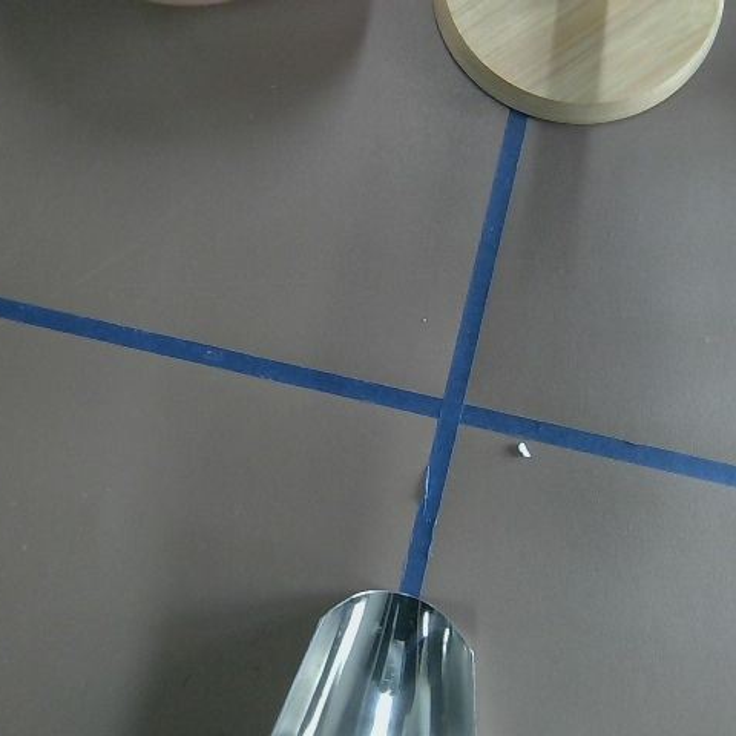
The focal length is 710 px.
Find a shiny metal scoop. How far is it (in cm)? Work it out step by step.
Pixel: (385, 670)
Edges: (302, 663), (473, 663)
Size in the image = 473 - 302 = 171 px
Physical size: about 7.7 cm
Depth = focal length * physical size / size in the image = 710 * 7.7 / 171 = 32.0 cm
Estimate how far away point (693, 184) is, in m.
0.361
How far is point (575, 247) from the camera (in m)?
0.357
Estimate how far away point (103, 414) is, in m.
0.348
